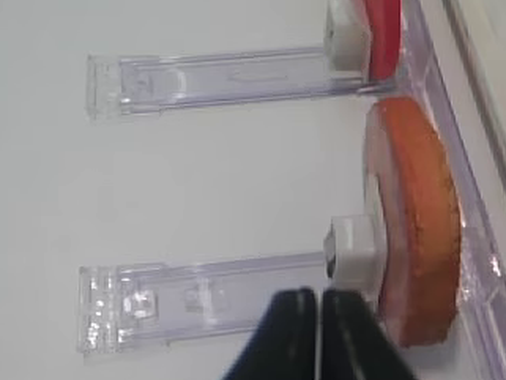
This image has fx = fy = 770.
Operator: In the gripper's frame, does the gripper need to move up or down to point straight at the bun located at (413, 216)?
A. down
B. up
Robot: A
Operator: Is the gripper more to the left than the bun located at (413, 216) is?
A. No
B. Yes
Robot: B
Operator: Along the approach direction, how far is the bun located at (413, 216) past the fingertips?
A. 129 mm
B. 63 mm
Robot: A
